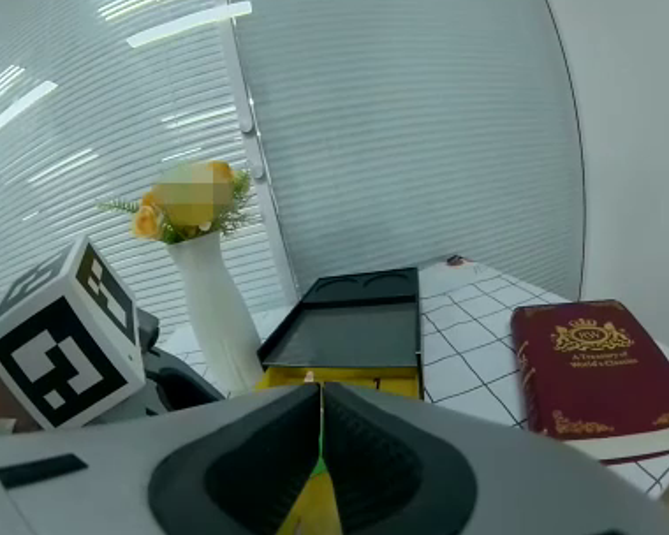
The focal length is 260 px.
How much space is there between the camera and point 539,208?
2.433 feet

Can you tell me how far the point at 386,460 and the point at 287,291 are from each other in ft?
2.010

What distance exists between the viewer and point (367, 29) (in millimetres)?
525

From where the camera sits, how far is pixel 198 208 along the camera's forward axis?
31.4 centimetres

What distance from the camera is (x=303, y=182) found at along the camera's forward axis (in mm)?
609

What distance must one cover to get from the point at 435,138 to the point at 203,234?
2.002 ft

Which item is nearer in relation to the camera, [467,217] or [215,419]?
[215,419]

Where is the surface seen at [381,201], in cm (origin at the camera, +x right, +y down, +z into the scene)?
(11.8, -16.5, 65.1)

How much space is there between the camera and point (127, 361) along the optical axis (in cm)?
10.3

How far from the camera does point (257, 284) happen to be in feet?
2.167

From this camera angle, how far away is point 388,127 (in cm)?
60.4

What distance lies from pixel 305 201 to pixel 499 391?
533 mm

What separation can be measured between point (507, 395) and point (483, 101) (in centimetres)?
74.2

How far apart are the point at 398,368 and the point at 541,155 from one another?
0.857 meters

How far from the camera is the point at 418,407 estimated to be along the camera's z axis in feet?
0.279

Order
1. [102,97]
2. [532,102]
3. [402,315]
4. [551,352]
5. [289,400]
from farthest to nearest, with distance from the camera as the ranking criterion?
[532,102] > [102,97] > [402,315] > [551,352] > [289,400]

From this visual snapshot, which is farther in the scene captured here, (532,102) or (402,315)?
(532,102)

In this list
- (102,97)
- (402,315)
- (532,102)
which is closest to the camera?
(402,315)

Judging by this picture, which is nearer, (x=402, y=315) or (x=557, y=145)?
(x=402, y=315)

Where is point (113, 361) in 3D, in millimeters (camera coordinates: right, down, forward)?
(-101, 45, 97)

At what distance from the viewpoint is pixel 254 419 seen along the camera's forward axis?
0.244 ft

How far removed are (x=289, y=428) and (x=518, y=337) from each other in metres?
0.335

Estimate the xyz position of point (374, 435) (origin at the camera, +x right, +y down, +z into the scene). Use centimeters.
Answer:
(1.2, 5.1, 7.3)
